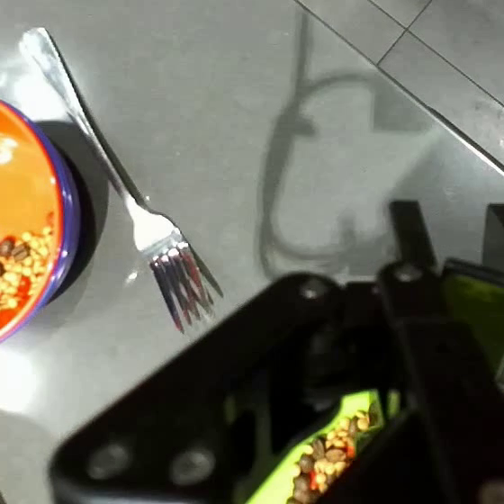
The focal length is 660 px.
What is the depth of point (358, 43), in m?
1.282
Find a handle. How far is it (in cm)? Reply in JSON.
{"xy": [36, 46], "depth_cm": 39.3}
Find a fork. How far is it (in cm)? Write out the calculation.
Location: (184, 280)
Endpoints: (39, 28), (201, 316)
Size in pixels = sqrt((201 - 39)**2 + (316 - 28)**2) = 330 px
Physical size ~ 19.6 cm
Distance = focal length * physical size / size in pixels = 660 * 19.6 / 330 = 39.2 cm
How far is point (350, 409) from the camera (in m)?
0.335
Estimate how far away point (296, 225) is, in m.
0.361
